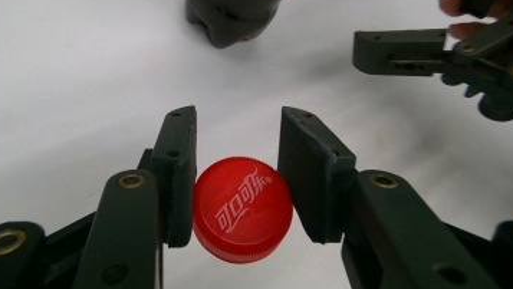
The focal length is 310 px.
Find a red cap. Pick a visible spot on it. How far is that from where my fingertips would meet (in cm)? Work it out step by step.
Where the fingertips would meet: pixel (243, 151), depth ≈ 11.4 cm
Red cap: pixel (240, 210), depth ≈ 9.1 cm
Forward = object depth − fingertip depth = 9.1 − 11.4 = -2.3 cm
Right of the fingertips ≈ -0.3 cm
Down from the fingertips ≈ 1.6 cm
Distance = √(forward² + right² + down²) = √((-2.3)² + (-0.3)² + 1.6²) = 2.8 cm
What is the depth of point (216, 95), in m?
0.208
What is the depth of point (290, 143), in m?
0.100
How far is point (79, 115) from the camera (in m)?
0.172
